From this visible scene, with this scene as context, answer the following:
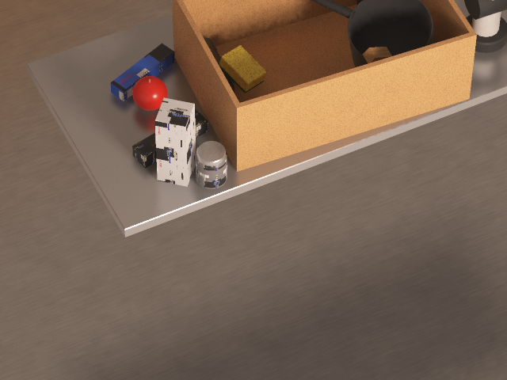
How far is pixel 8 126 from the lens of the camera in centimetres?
622.9

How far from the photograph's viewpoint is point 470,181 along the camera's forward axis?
20.043ft

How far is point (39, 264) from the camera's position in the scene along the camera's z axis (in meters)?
5.920

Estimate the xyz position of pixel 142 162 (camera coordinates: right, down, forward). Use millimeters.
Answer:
(-258, -63, 5246)

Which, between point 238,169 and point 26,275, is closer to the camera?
point 238,169

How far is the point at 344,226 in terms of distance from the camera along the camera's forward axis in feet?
19.711

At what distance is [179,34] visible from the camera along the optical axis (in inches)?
211.26

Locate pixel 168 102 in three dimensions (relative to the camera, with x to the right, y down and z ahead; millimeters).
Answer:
(-192, -197, 5099)

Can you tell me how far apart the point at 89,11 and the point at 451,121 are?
1105 mm

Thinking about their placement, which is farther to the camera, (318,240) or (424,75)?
(318,240)

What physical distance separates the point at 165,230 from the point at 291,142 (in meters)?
0.846

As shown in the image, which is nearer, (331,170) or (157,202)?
(157,202)

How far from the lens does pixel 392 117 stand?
17.480ft

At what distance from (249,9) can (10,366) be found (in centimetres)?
109.9

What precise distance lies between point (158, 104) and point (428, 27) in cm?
66.4

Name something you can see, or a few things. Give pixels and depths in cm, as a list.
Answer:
- sponge (242,69): 533.2 cm
- jar (211,165): 514.1 cm

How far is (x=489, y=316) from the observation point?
5.818 meters

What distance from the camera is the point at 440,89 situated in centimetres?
532.4
